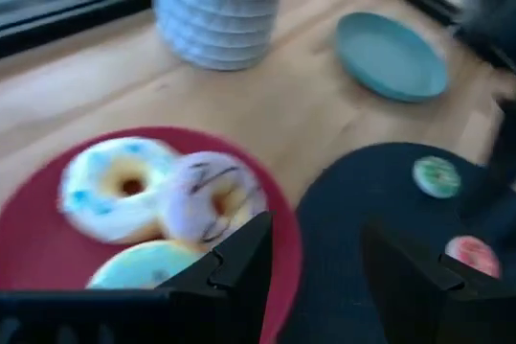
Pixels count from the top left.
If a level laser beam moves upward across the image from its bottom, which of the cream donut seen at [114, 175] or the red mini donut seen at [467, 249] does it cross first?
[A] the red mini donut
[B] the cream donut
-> A
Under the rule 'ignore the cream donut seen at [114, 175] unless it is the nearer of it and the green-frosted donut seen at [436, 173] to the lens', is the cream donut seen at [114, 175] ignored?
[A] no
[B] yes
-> A
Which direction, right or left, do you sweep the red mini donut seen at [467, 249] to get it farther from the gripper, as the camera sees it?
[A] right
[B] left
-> A
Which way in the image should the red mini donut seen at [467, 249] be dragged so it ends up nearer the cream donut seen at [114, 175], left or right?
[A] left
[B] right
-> A
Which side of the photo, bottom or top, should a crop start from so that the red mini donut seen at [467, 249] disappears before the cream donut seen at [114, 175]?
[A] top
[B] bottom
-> B
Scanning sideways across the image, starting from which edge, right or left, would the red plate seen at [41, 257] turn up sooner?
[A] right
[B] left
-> B
